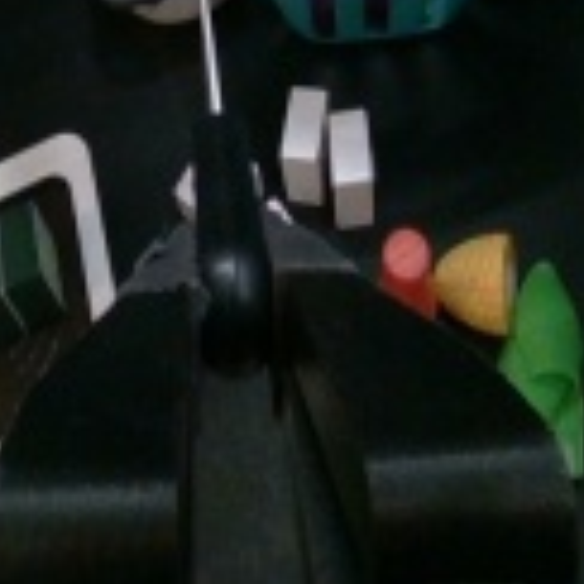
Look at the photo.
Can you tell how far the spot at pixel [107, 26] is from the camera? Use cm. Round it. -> 50 centimeters
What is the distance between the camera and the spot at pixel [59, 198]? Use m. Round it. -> 0.42 meters
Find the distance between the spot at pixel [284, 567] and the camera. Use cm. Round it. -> 37 centimeters
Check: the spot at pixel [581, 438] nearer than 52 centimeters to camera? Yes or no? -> yes
